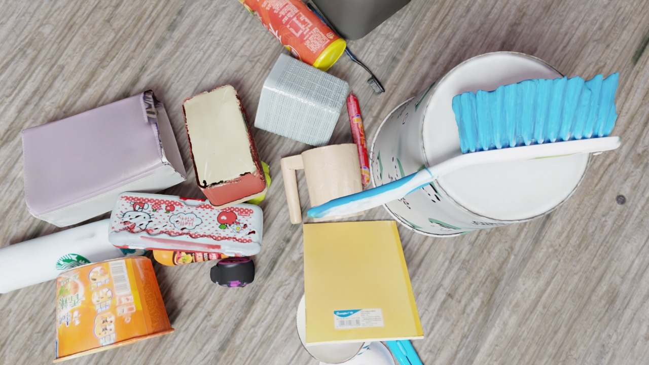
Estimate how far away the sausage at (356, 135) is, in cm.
72.2
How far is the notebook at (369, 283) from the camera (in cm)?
63.8
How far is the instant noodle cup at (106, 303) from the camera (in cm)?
63.7
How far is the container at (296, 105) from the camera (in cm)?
67.8
